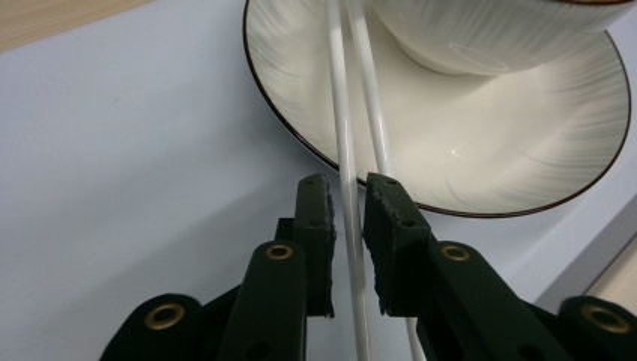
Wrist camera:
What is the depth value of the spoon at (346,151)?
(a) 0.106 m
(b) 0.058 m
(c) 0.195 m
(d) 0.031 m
(a)
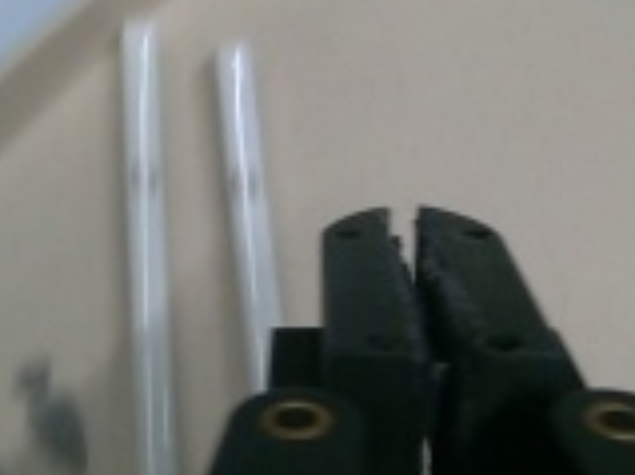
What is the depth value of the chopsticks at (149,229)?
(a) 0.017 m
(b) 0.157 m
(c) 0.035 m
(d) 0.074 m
(b)
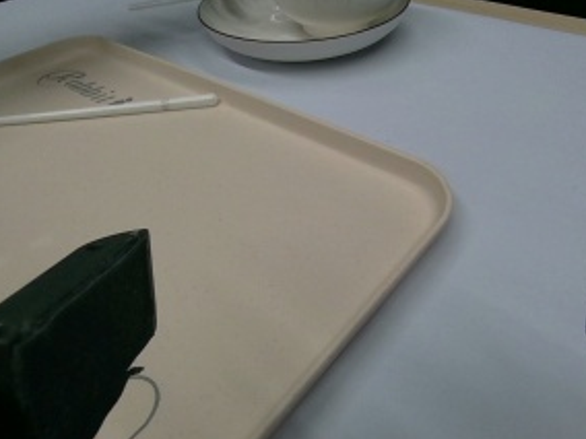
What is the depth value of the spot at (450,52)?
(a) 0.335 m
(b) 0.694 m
(a)
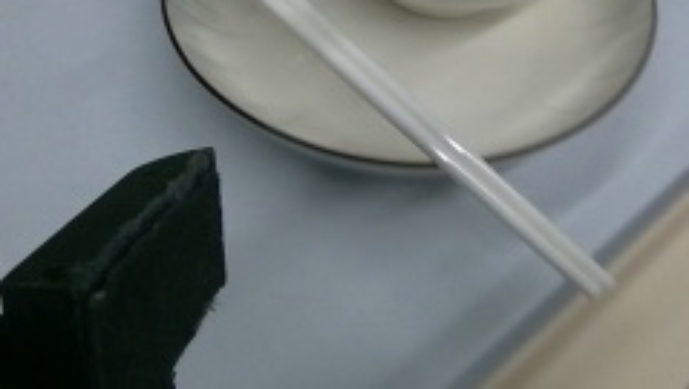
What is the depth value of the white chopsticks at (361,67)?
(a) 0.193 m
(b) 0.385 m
(a)
